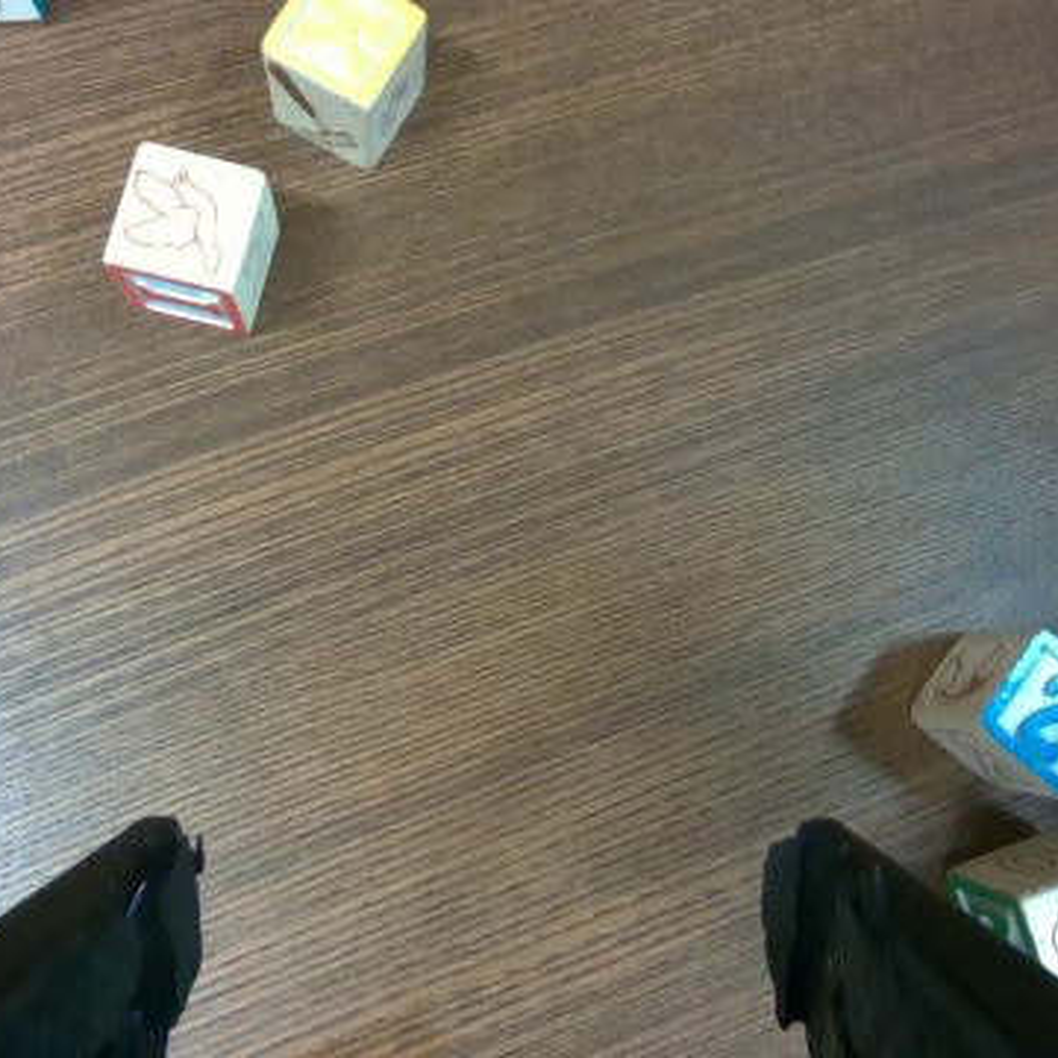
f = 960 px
[INFO] object width the pale cube at pixel (x=195, y=221) (inches): 1.4
[INFO] depth to the yellowish cube at pixel (x=345, y=45) (inches): 8.8
[INFO] dist the yellowish cube at pixel (x=345, y=45) to the blue-faced cube at pixel (x=1018, y=706) (inches): 8.6
